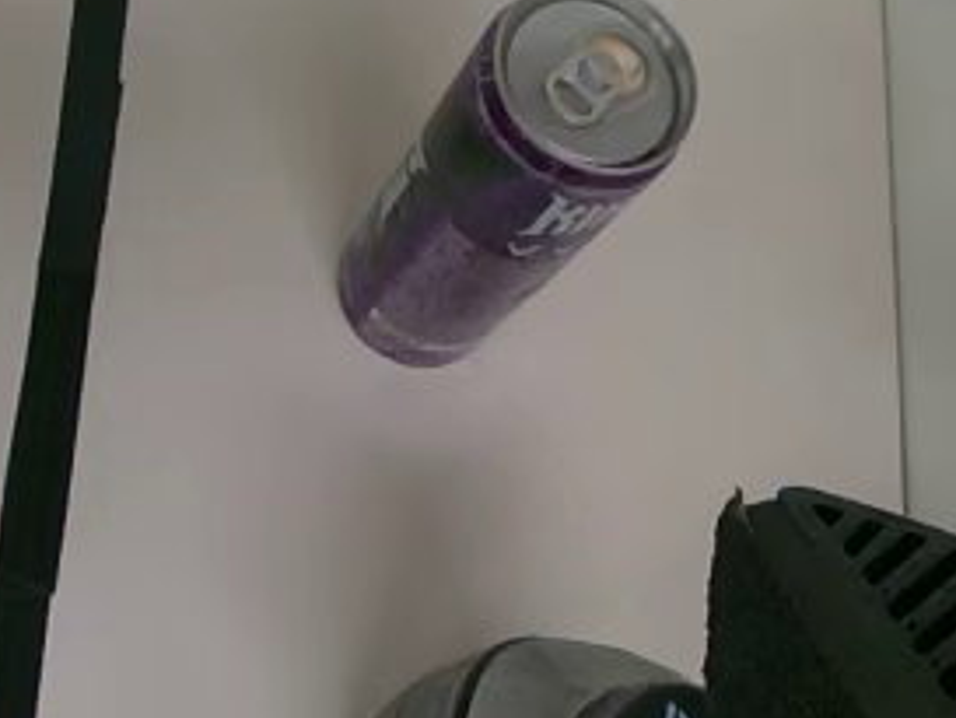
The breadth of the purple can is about 5.3 centimetres.
